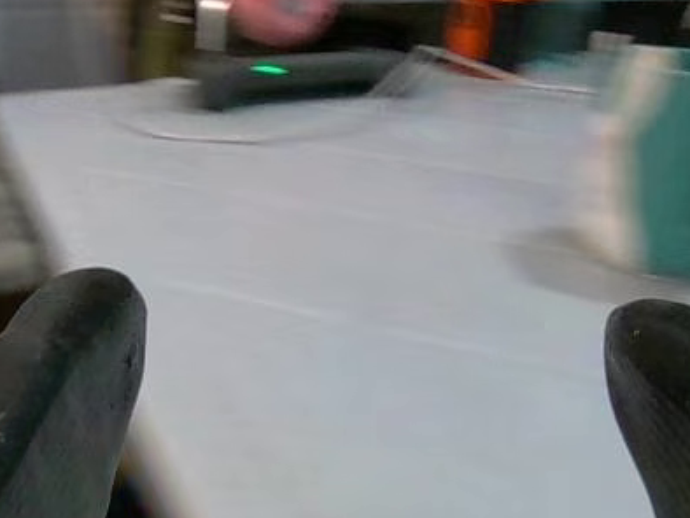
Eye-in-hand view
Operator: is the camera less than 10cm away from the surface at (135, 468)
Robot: no
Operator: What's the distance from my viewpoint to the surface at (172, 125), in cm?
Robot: 52.5cm
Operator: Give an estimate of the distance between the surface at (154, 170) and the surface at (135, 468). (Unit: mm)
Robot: 250mm
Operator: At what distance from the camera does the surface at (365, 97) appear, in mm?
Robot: 618mm
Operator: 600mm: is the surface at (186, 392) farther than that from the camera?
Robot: no
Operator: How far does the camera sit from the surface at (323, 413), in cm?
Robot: 22.7cm
